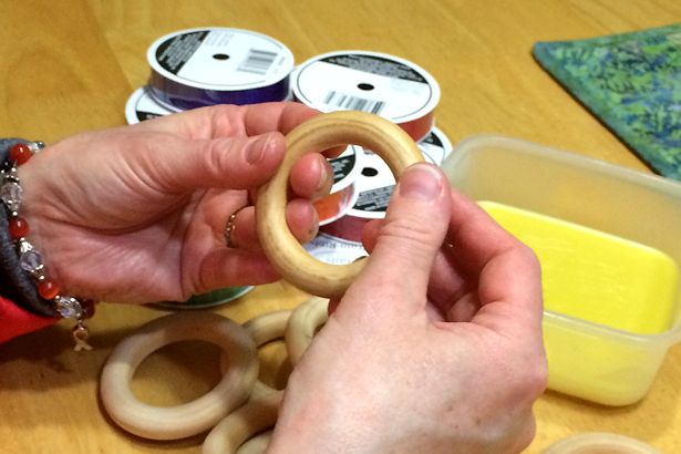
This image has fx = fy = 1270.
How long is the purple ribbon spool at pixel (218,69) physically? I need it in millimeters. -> about 69 mm
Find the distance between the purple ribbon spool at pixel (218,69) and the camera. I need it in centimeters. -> about 62.1 cm
